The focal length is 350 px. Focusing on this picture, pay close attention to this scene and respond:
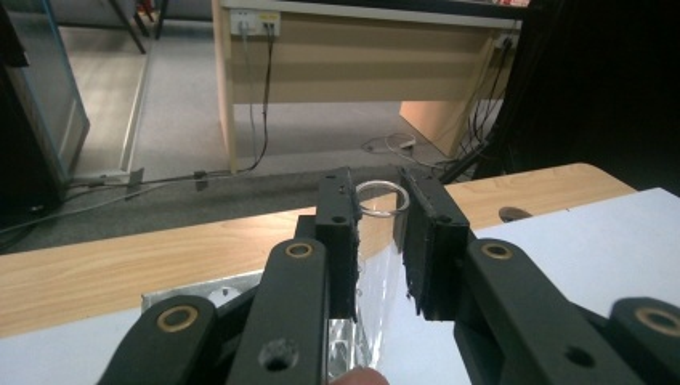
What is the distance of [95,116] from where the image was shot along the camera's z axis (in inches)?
73.02

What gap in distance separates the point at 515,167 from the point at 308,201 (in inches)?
35.35

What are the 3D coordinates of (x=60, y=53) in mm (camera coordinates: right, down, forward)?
(-1163, -577, 1441)

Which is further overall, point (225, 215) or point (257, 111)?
point (257, 111)

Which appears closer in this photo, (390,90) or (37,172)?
(37,172)

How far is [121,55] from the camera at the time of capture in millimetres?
2720

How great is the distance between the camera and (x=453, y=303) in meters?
0.083

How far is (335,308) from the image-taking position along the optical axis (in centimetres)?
8.5

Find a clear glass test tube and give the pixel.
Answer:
[382,233]

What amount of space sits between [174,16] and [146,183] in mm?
2713

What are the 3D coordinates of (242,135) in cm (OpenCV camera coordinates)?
(-45.7, -26.9, 166.8)

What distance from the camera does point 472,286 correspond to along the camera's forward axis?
2.73 inches

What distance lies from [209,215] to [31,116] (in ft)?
2.030

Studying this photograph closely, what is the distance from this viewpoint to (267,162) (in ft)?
5.503

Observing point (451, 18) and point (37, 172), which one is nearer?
point (37, 172)

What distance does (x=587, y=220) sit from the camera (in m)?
0.409

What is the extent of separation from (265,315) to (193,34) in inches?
159.14

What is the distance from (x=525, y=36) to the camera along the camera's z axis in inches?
49.83
